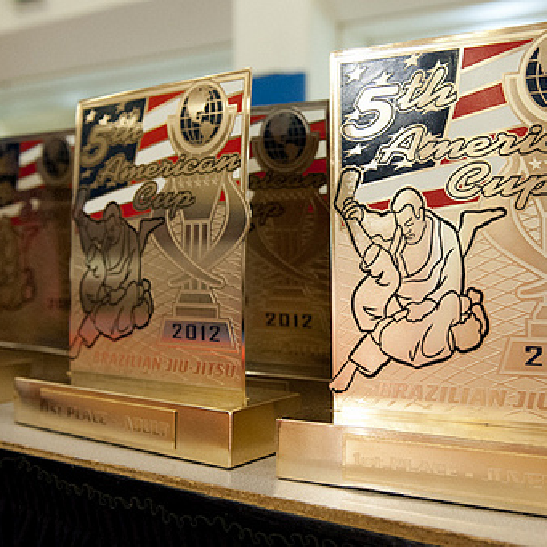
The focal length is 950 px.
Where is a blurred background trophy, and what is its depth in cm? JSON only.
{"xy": [161, 279], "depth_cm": 48.8}
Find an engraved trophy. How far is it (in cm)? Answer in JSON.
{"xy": [499, 276], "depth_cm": 40.6}
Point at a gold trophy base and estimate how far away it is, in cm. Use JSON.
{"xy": [502, 474], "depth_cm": 38.4}
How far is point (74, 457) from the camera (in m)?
0.458
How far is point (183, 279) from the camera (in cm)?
47.9
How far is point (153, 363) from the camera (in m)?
0.488
